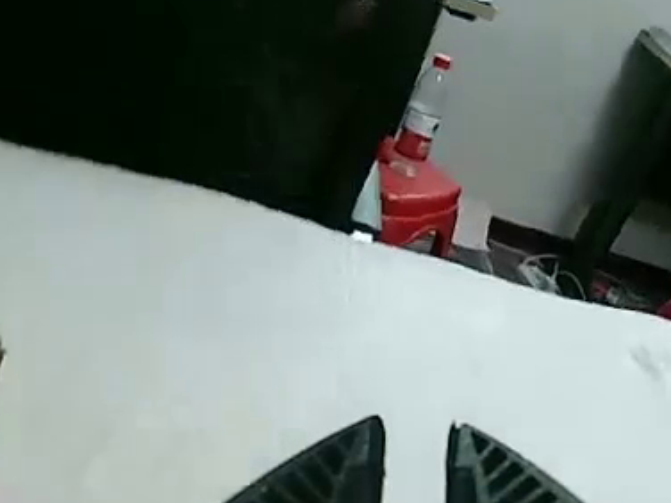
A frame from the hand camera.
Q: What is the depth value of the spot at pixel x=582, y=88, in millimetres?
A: 2068
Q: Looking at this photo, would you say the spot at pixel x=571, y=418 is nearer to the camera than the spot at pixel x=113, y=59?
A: yes
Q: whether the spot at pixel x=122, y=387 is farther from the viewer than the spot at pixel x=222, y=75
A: no
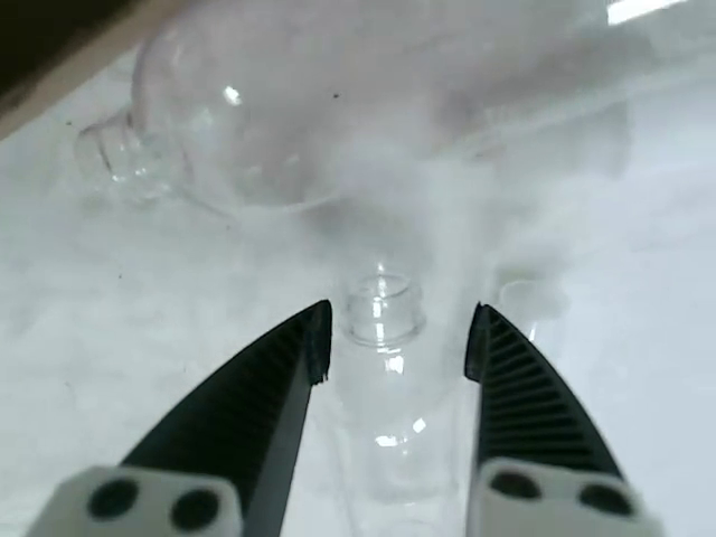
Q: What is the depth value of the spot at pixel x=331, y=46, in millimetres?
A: 121
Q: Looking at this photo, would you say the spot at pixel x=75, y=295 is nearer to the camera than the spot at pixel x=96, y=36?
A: no
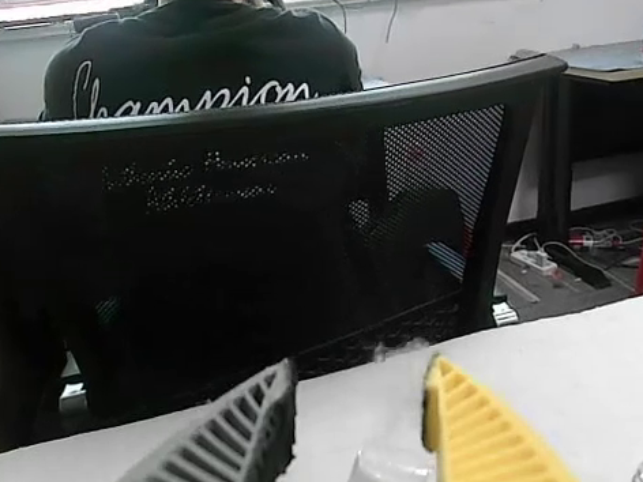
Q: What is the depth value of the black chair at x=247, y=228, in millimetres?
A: 480
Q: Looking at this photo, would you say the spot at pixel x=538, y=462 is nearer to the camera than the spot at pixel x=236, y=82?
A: yes
